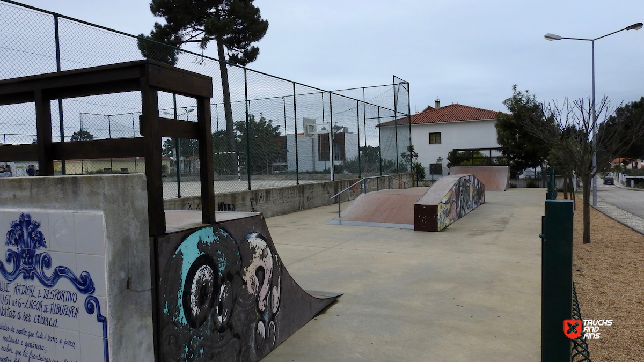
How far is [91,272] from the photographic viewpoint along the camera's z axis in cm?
213

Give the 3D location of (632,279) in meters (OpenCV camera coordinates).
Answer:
(3.91, 1.24, 5.47)

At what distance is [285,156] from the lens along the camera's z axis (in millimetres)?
13469

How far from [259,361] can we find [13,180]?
2.02m

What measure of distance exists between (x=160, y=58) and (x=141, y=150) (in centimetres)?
720

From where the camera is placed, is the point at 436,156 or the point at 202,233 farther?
the point at 436,156

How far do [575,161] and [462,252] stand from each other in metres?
2.84

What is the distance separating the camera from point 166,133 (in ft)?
8.04

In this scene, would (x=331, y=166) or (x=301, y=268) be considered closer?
(x=301, y=268)

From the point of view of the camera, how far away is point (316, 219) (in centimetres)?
1180

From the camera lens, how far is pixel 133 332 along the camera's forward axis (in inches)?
87.7

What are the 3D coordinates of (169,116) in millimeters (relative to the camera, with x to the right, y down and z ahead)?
(-3140, -1324, 8945)

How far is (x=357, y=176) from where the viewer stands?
61.0ft

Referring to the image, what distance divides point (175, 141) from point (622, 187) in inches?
1469

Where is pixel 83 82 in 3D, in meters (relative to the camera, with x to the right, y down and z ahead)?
(-1.33, -0.55, 2.43)

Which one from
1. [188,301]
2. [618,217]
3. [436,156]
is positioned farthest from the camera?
[436,156]

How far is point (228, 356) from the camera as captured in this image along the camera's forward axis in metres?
2.91

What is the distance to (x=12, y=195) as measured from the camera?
7.95 feet

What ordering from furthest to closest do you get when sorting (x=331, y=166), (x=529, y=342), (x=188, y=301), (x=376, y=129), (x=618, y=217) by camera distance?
1. (x=376, y=129)
2. (x=331, y=166)
3. (x=618, y=217)
4. (x=529, y=342)
5. (x=188, y=301)

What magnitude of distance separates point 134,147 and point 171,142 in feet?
23.5

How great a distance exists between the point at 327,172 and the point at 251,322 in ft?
43.7

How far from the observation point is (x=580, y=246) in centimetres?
783

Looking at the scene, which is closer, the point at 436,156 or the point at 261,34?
the point at 261,34
